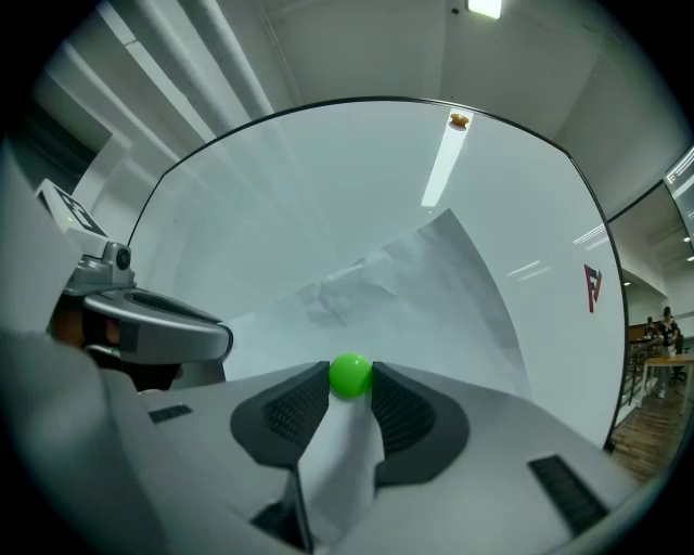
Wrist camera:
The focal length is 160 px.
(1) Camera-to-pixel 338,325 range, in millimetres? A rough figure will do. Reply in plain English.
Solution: About 115 millimeters.
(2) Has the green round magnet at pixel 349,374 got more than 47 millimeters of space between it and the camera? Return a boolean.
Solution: True
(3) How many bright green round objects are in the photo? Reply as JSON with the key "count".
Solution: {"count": 1}
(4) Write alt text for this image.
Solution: Fisheye view of a grey gripper with black fingertips around a green round object, in front of a glossy white board.
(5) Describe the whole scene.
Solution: A wide fisheye view looks past a grey gripper with black fingertips, which are on either side of a small bright green round object. Behind it is a glossy white surface with a large, slightly creased white sheet, and another grey device is on the left. At the far right, part of a room with a wooden floor, a table and people can be seen in the background.
